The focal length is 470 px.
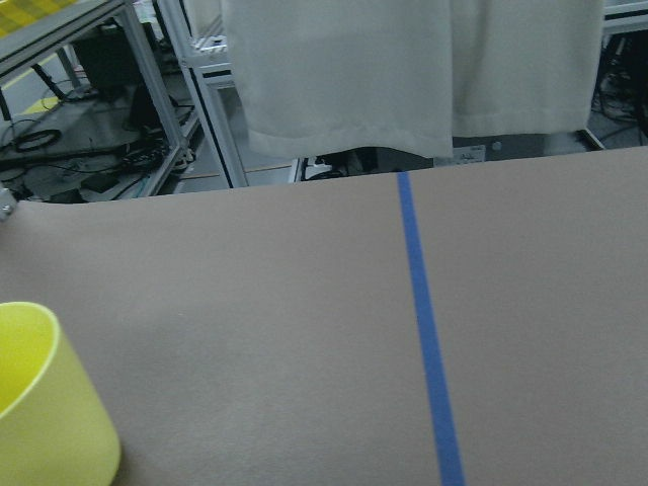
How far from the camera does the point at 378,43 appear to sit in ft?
2.941

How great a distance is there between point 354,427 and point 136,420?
12.3 cm

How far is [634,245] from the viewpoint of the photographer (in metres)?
0.304

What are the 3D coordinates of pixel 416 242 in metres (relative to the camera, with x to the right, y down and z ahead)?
(0.068, -0.002, 0.344)

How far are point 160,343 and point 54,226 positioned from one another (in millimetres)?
213

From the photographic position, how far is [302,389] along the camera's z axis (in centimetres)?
26.0

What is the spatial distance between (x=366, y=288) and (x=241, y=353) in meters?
0.091

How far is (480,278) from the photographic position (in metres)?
0.304

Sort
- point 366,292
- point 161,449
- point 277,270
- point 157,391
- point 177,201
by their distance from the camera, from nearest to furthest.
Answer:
point 161,449
point 157,391
point 366,292
point 277,270
point 177,201

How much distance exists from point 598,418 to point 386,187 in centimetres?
24.2

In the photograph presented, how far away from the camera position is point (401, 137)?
39.19 inches

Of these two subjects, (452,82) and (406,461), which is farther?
(452,82)

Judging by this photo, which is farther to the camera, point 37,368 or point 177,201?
point 177,201

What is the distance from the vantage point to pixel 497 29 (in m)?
0.858

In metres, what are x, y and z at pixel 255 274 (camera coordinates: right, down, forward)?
(-0.050, 0.022, 0.346)

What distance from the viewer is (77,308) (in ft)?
1.141

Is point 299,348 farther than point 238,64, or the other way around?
point 238,64

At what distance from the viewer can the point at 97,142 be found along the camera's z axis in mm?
2488

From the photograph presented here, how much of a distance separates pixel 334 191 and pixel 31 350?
0.861ft

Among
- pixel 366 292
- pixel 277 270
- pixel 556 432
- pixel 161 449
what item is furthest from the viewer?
pixel 277 270

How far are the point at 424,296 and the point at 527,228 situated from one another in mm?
99

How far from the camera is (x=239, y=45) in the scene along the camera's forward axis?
906mm

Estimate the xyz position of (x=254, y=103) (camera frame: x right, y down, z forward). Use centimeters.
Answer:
(-14.4, -29.3, 97.5)
